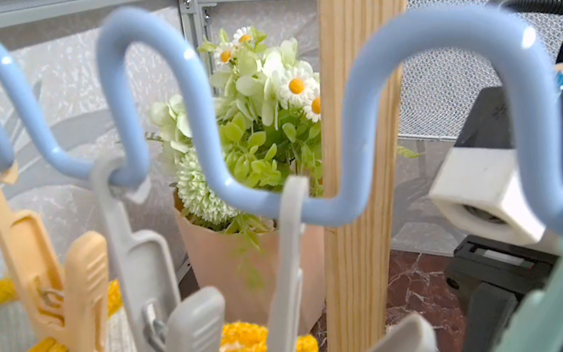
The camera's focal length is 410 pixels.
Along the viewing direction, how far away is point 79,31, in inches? 19.2 inches
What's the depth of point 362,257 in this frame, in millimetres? 289 millimetres
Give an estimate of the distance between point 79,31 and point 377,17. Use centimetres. 38.8 centimetres
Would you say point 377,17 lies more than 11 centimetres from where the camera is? Yes
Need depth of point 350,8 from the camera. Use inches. 9.0 inches
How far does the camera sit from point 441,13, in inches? 2.3 inches
